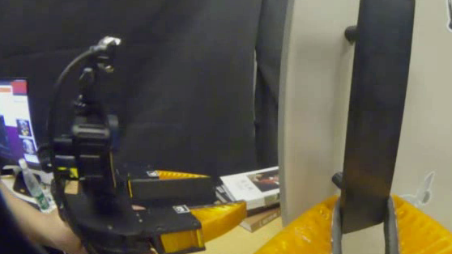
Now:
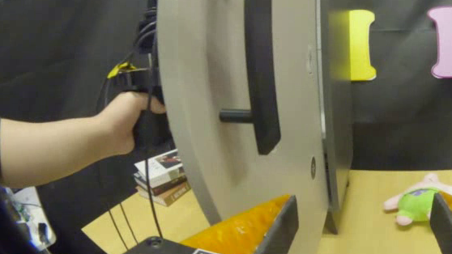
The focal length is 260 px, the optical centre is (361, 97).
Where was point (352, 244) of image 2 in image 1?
out of view
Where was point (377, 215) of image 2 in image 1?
out of view
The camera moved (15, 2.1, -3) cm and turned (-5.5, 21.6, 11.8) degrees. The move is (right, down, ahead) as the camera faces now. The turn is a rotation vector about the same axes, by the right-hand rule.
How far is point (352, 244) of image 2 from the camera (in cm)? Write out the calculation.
In image 1: out of view, so can't triangulate
Estimated depth ≈ 53.2 cm
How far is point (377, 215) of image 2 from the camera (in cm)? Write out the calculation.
In image 1: out of view, so can't triangulate
Estimated depth ≈ 64.4 cm
